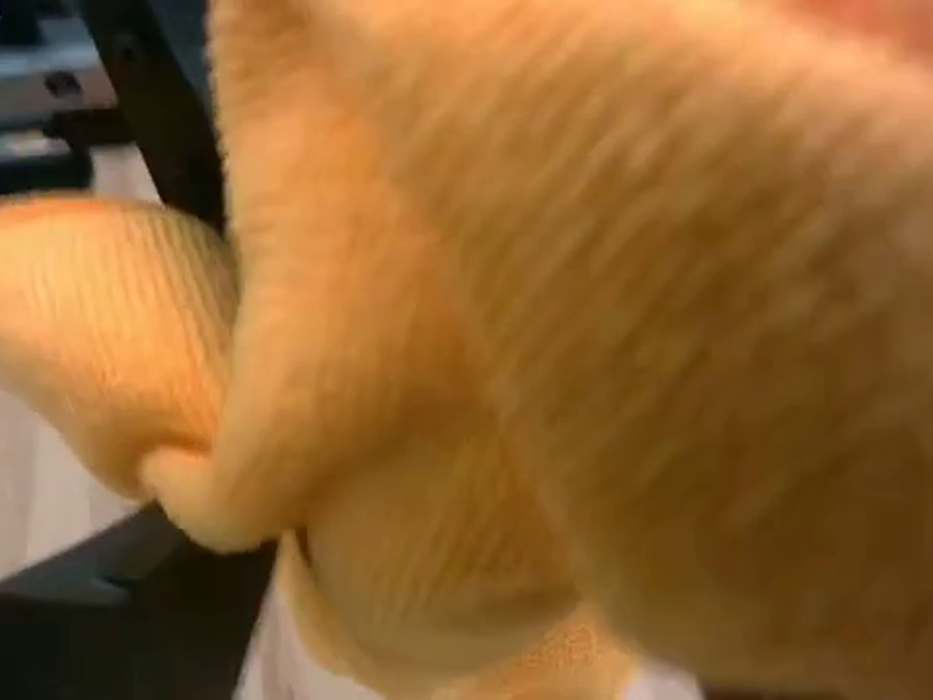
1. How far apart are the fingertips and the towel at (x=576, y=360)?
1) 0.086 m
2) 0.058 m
2)
